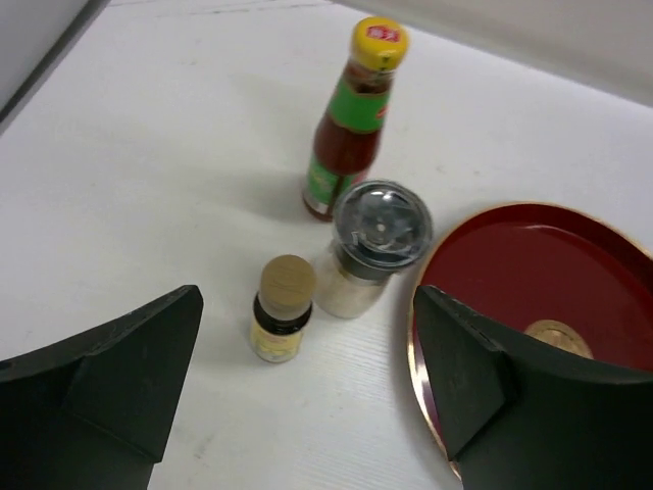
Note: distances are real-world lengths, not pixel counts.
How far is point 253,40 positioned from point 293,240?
264 mm

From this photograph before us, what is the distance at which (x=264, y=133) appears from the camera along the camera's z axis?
0.419 meters

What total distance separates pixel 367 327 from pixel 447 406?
0.242 m

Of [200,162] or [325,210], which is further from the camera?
[200,162]

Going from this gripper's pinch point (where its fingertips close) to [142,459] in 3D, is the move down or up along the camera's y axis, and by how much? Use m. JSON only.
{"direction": "down", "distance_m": 0.037}

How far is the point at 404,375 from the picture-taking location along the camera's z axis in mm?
341

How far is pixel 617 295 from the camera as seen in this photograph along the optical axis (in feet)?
1.307

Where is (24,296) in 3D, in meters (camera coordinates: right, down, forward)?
(-0.242, 0.038, 0.324)

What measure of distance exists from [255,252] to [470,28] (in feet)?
1.405

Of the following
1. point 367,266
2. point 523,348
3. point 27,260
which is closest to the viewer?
point 523,348

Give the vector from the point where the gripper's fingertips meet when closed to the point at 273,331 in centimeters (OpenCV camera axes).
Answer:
(-2.2, 3.1, 8.8)

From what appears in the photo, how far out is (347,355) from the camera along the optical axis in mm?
341

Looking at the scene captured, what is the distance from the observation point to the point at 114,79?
423mm

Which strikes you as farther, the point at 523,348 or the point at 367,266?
the point at 367,266

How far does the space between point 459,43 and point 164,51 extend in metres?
0.370

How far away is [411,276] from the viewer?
14.87 inches

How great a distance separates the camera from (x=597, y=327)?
38.1 cm

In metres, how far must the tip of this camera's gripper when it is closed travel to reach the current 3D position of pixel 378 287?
0.154

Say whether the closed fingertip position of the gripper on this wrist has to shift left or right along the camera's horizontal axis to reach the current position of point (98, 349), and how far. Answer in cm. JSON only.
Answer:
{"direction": "left", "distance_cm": 4.3}

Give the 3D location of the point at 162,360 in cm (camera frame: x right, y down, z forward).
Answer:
(-4.5, 3.2, 11.4)

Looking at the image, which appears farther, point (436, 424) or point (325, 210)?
point (325, 210)

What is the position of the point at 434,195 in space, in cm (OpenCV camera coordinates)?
(12.1, -5.8, 41.8)

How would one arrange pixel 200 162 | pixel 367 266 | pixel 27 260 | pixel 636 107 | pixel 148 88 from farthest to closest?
pixel 636 107, pixel 148 88, pixel 200 162, pixel 27 260, pixel 367 266

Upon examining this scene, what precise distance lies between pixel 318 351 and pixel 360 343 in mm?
38

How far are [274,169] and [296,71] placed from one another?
0.139m

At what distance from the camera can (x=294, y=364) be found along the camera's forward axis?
0.332 meters

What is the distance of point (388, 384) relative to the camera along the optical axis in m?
0.336
